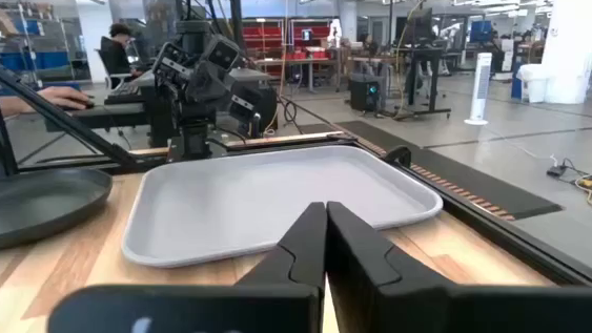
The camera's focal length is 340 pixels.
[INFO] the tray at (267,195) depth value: 0.58 m
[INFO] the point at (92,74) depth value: 4.97 m
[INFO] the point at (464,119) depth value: 4.78 m
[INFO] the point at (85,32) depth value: 4.83 m
